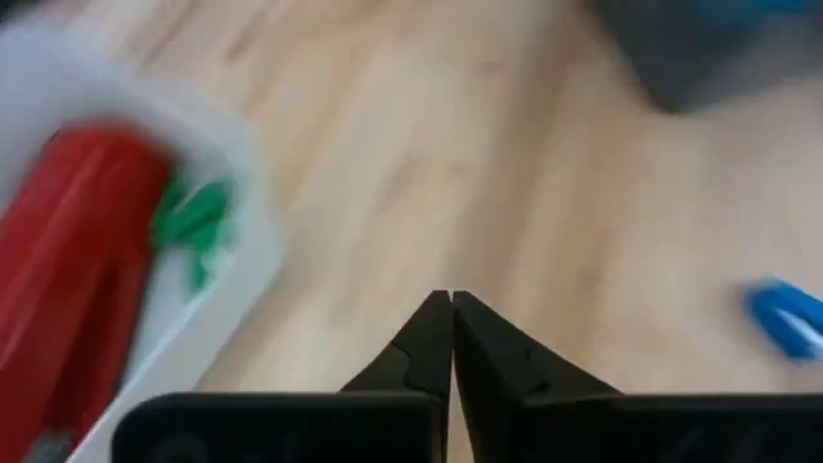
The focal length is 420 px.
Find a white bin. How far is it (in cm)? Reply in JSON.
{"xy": [61, 88], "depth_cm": 18.6}
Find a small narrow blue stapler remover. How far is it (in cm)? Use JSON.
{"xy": [787, 310], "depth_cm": 19.8}
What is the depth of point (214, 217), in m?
0.204
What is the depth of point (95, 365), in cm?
17.5
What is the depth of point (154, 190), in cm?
20.0
